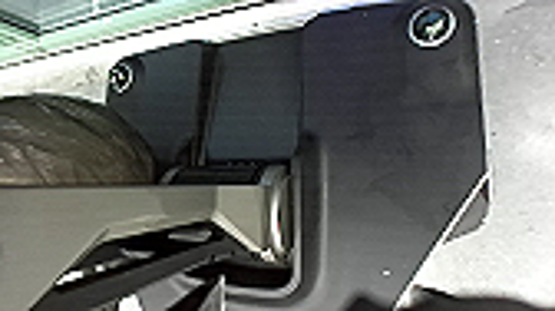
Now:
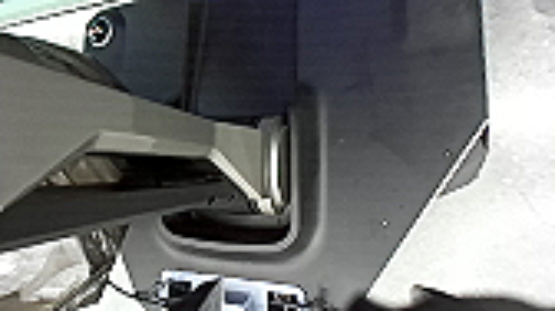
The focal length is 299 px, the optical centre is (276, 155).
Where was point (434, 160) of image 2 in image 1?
[435, 211]
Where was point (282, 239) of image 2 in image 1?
[285, 285]
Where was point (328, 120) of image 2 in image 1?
[331, 169]
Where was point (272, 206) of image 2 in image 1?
[274, 255]
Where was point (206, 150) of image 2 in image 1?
[208, 214]
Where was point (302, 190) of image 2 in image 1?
[304, 235]
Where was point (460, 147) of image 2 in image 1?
[460, 200]
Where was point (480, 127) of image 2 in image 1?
[480, 180]
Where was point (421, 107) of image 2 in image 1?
[421, 158]
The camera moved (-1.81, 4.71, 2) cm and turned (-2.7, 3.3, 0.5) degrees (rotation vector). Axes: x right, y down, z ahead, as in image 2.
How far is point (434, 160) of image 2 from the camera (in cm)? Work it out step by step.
Same point in image 1: (435, 211)
Lens distortion: small
Corrected for the turn = (435, 211) rotated by (2.7, -3.3, -0.5) degrees = (413, 194)
Shift in y = 194 - 160 = 34 px
Pixels from centre = 194 - 155 = 39 px
Depth = (focal length * move down - pixels from centre * move ahead) / shift = (299 * 4.71 - 39 * 2) / 34 = (1408.29 - 78) / 34 = 1330.29 / 34 = 39.1 cm
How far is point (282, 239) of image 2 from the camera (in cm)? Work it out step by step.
Same point in image 1: (285, 285)
Lens distortion: small
Corrected for the turn = (285, 285) rotated by (2.7, -3.3, -0.5) degrees = (269, 269)
Shift in y = 269 - 239 = 30 px
Pixels from centre = 269 - 155 = 114 px
Depth = (focal length * move down - pixels from centre * move ahead) / shift = (299 * 4.71 - 114 * 2) / 30 = (1408.29 - 228) / 30 = 1180.29 / 30 = 39.3 cm
